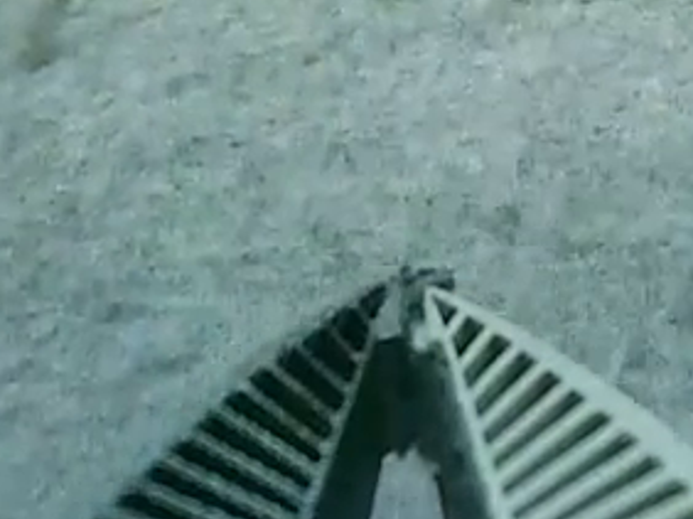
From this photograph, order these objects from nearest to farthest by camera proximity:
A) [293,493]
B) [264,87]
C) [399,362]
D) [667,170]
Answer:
[293,493]
[399,362]
[667,170]
[264,87]

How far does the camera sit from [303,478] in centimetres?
10.2

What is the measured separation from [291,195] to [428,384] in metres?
0.132

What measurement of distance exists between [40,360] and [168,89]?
7.2 centimetres

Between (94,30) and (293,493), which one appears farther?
(94,30)

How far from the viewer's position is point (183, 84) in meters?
0.269

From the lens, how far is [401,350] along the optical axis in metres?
0.125

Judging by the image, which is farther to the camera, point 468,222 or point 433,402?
point 468,222

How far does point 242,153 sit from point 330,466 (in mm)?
160

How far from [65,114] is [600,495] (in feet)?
0.659

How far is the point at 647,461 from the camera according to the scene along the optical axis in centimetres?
9.6

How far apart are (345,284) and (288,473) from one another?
13.3 cm

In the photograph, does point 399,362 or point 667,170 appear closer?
point 399,362

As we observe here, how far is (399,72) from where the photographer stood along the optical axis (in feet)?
0.869

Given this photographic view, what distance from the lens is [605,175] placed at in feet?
0.796

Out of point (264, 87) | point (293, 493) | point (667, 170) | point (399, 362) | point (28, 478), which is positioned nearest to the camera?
point (293, 493)

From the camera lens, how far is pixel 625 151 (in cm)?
24.5

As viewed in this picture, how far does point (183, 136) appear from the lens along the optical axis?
0.854 feet

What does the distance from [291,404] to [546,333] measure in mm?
121

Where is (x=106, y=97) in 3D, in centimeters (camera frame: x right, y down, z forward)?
(-5.7, -3.9, 26.9)

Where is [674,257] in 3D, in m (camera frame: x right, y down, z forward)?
(0.069, 0.000, 0.230)

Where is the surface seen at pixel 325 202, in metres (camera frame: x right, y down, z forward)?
(-0.005, -0.012, 0.246)

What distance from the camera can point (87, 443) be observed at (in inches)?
8.75
